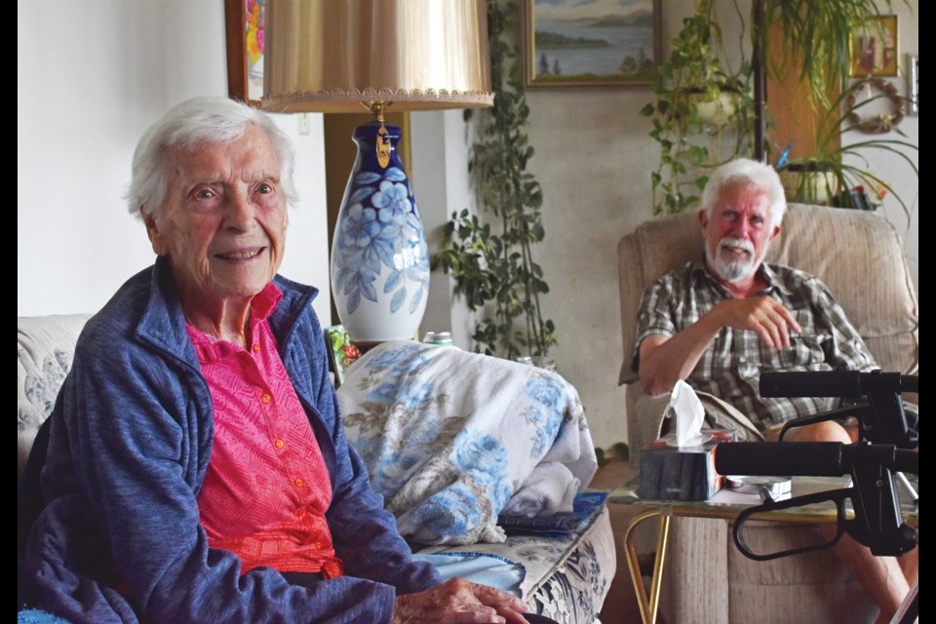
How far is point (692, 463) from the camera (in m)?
1.916
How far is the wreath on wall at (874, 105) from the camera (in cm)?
409.8
